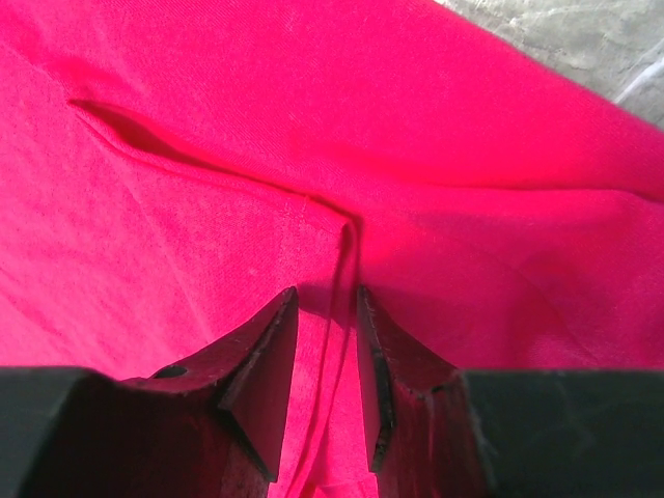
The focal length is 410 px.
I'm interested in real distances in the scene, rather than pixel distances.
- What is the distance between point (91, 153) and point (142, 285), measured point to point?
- Around 6.4 centimeters.
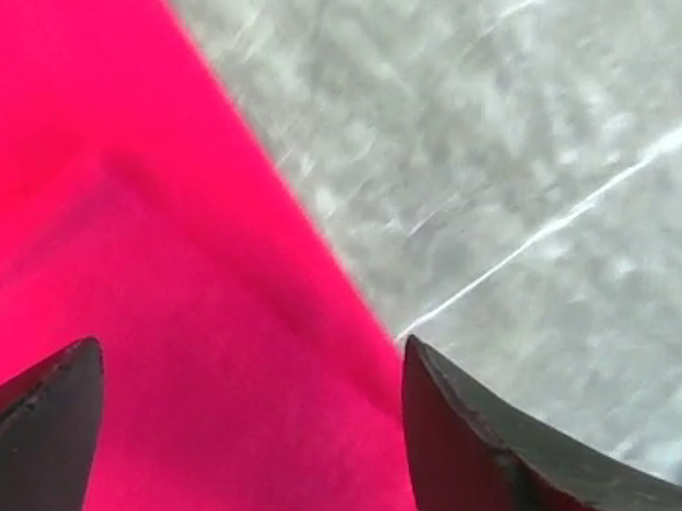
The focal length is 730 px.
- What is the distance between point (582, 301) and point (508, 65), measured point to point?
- Around 9.9 centimeters.
